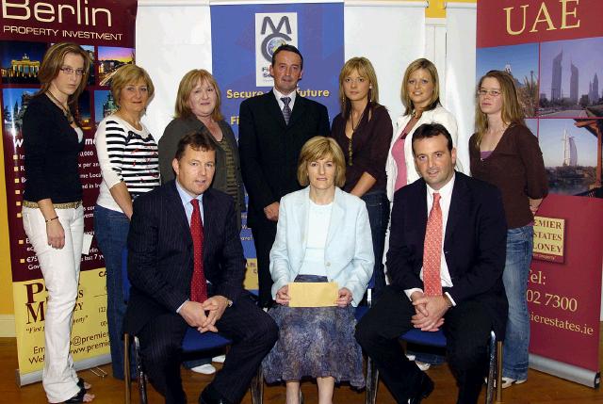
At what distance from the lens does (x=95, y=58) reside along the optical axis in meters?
4.10

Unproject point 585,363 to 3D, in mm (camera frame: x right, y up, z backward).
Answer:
(1818, -1031, -3943)

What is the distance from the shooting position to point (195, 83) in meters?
3.92

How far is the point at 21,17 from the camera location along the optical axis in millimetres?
3705

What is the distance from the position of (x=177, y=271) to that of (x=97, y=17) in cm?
193

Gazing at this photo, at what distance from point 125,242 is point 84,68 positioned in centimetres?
108

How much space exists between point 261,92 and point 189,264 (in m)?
1.96

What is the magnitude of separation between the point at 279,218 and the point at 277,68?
3.68 feet

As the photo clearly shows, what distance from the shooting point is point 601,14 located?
370cm

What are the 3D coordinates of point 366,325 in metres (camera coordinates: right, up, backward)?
(0.34, -0.64, -3.21)

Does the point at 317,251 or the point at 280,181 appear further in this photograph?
the point at 280,181

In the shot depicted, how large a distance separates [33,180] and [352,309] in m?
1.92

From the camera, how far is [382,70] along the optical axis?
483cm

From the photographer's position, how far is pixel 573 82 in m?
3.90

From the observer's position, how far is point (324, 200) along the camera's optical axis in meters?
3.57

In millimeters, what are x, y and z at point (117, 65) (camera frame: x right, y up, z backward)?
(-1260, 935, -4215)

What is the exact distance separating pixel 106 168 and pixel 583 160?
2959 mm

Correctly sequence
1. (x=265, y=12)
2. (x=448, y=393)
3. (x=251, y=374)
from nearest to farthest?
(x=251, y=374) < (x=448, y=393) < (x=265, y=12)

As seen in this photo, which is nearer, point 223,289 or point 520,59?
point 223,289

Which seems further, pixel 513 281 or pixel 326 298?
pixel 513 281

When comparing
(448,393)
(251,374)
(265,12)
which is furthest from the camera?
(265,12)

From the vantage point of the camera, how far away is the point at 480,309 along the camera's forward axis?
315 centimetres

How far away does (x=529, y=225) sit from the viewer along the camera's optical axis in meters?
3.80
